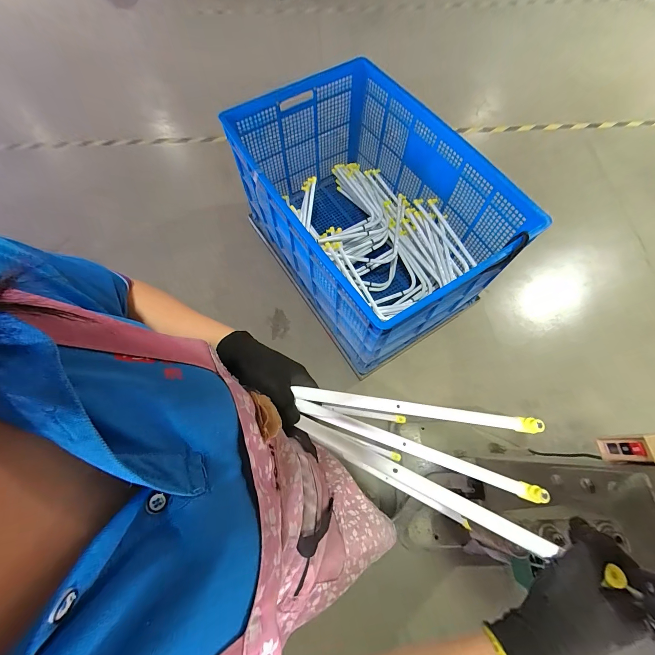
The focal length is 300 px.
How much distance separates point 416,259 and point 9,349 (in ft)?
4.670

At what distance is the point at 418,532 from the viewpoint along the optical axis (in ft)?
3.786

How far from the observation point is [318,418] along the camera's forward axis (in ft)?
1.315

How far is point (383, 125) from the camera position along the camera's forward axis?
4.449 ft

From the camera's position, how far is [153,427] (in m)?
0.190

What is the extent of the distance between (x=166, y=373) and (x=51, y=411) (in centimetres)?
7.5

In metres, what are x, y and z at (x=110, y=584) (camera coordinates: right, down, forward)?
(-0.105, 0.124, 0.146)

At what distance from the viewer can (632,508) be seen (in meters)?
0.460

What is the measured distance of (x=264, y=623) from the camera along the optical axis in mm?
184

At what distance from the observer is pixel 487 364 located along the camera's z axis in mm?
1481

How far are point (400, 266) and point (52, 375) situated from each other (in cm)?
142.6

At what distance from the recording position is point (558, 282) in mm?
1685

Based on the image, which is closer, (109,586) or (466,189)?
(109,586)

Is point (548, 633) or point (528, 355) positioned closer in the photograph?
point (548, 633)

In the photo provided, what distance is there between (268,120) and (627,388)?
2.014 meters

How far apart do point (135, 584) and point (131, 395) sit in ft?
0.319

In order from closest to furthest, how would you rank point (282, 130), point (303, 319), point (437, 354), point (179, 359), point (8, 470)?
point (8, 470) → point (179, 359) → point (282, 130) → point (437, 354) → point (303, 319)

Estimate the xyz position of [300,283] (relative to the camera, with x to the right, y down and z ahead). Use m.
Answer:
(-0.129, -0.213, 1.460)

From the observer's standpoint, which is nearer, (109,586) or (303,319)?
(109,586)

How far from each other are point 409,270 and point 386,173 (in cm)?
53.9

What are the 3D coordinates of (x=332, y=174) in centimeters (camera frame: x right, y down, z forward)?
(3.0, -85.4, 169.4)

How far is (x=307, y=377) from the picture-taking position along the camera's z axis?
1.322 ft

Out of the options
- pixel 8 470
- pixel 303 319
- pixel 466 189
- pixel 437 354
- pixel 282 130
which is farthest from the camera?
pixel 303 319
